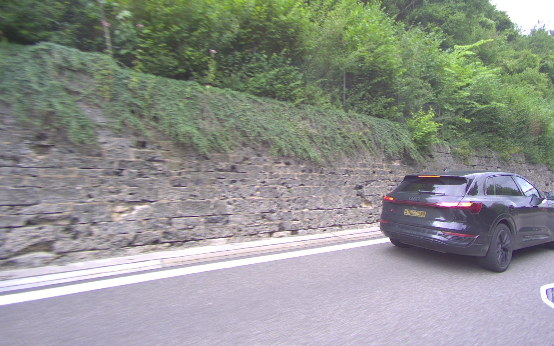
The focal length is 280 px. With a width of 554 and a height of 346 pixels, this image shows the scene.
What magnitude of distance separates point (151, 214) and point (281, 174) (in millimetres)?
2977

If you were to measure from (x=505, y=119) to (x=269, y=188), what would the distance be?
530 inches

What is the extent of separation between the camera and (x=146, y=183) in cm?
519

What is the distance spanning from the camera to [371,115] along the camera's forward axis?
29.6 feet

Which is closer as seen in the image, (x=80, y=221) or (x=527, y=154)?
(x=80, y=221)

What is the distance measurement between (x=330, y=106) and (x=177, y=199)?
5.17 meters

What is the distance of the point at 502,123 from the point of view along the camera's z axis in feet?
45.4

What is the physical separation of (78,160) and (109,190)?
26.2 inches

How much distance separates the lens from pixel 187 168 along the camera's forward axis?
5.65 metres

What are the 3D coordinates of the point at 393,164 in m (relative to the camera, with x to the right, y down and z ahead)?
(3.66, -0.33, 9.09)

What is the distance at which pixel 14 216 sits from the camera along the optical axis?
13.8 ft

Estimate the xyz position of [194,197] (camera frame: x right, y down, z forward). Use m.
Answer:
(-1.67, 0.43, 5.63)

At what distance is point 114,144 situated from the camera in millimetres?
5085

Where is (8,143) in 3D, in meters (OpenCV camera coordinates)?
(-4.14, -0.46, 4.35)

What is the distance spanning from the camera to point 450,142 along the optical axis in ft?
37.1

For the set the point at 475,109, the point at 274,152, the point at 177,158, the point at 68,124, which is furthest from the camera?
the point at 475,109

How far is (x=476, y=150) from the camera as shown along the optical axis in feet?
40.7

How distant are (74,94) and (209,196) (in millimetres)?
2871

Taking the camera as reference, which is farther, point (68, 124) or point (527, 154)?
point (527, 154)

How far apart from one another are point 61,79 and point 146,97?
4.39 ft

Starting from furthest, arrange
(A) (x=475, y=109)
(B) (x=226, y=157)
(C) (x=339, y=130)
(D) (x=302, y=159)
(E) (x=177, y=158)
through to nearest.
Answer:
(A) (x=475, y=109)
(C) (x=339, y=130)
(D) (x=302, y=159)
(B) (x=226, y=157)
(E) (x=177, y=158)

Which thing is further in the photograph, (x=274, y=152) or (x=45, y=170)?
(x=274, y=152)

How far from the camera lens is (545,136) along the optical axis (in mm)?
16699
